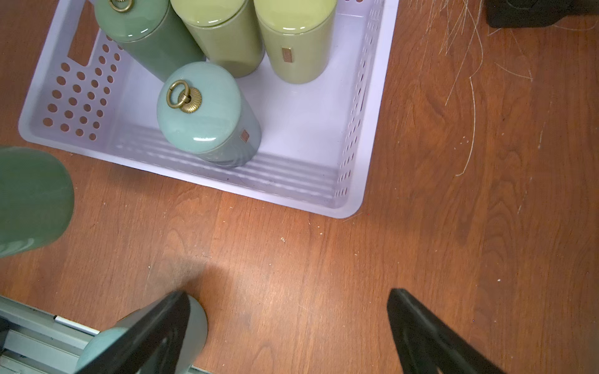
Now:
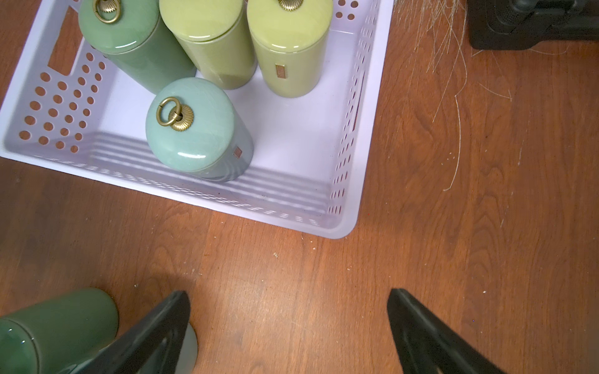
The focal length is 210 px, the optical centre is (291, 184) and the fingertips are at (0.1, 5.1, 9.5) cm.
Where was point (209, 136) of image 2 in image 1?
[217, 118]
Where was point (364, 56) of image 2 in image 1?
[372, 37]
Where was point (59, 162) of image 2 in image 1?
[80, 147]
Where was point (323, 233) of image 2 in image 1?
[330, 212]
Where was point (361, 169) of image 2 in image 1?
[367, 150]
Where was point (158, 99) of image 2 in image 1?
[168, 83]
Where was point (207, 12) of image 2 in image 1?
out of view
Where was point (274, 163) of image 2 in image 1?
[281, 149]
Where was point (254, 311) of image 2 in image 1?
[262, 294]
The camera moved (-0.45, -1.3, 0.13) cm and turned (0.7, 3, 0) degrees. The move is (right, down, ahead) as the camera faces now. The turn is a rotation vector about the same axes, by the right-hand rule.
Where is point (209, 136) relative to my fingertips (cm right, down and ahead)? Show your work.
Match in image 1: (217, 118)
Lens distortion: small
With the camera's turn undone = (217, 118) rotated by (-0.7, -3, 0) degrees = (205, 120)
Shift in y = 120 - 136 = -16 px
Pixels from centre = 120 - 184 = -64 px
Depth = (focal length * move down - pixels from centre * move ahead) / shift = (210 * (-1.3) - (-64) * 0.13) / (-16) = (-273 - (-8.32)) / (-16) = -264.68 / (-16) = 16.5 cm
Right of the camera ≈ -6.5 cm
Down from the camera ≈ -3.5 cm
Offset = (right, down, depth) - fingertips = (-6.5, -3.5, 16.5) - (0.1, 5.1, 9.5) = (-6.6, -8.6, 7.0) cm
If I closed now, would that point be between the fingertips? no
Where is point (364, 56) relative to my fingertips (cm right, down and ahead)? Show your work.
Match in image 1: (372, 37)
Lens distortion: small, but non-square pixels can throw off triangulation
Depth by eye ≈ 20.8 cm
Right of the camera ≈ 7.3 cm
Down from the camera ≈ -11.8 cm
Offset = (right, down, depth) - fingertips = (7.3, -11.8, 20.8) - (0.1, 5.1, 9.5) = (7.2, -16.9, 11.3) cm
If I closed now, would that point be between the fingertips? no
